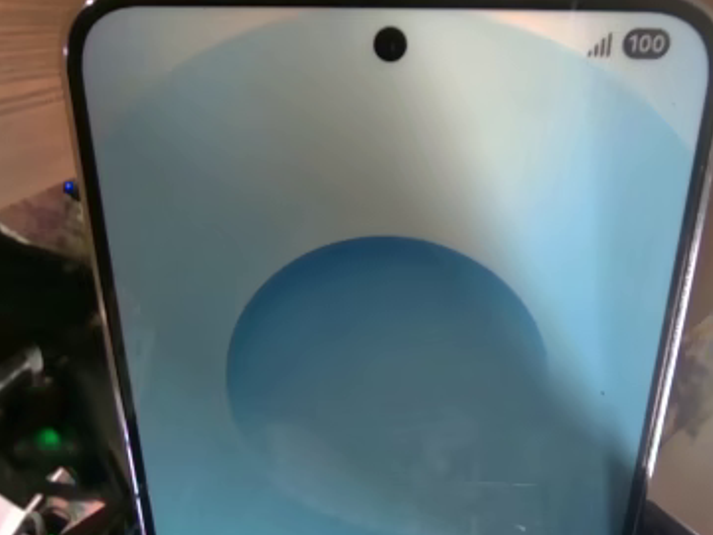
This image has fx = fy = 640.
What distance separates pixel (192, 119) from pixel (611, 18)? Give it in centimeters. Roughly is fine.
5 cm

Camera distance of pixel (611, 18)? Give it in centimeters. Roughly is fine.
7 cm

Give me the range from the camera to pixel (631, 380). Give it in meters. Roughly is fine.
0.08 m

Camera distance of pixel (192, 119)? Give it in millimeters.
75 mm

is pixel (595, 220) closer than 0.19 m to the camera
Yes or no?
Yes

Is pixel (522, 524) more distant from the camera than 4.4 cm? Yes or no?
Yes

